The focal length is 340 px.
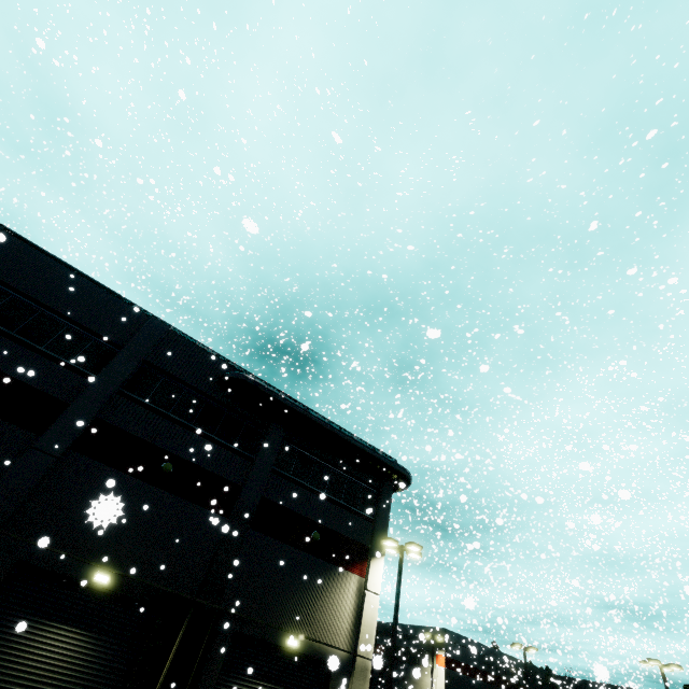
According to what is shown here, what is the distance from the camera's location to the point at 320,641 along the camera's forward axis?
1534cm

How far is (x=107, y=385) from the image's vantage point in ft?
49.1

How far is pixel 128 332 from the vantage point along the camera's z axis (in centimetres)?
1677

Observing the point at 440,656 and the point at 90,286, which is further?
the point at 440,656

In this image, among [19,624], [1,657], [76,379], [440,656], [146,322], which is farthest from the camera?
[440,656]

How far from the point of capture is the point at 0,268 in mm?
14859

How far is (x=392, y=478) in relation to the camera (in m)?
21.3

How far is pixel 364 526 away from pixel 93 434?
46.5 ft

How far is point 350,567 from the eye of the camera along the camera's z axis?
1775cm

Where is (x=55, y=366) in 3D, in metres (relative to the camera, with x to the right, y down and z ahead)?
(-12.05, 0.92, 14.36)

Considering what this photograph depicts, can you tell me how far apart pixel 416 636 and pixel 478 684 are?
786cm

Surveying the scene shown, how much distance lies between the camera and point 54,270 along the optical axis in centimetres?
1609

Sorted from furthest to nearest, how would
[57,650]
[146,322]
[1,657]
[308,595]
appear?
1. [146,322]
2. [308,595]
3. [57,650]
4. [1,657]

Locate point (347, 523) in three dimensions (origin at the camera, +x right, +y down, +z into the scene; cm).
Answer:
(15, 979, 1881)

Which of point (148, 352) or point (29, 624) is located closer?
point (29, 624)

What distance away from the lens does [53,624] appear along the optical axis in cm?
1127

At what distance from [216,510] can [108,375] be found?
7.69m

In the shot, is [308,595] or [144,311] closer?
[308,595]

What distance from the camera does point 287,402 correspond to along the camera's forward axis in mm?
18656

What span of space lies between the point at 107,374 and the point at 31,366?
254 centimetres

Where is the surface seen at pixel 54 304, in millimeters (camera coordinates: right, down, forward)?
(-13001, -1809, 15438)

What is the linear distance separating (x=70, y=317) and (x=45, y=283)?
6.27ft

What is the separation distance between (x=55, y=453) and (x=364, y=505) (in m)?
15.0
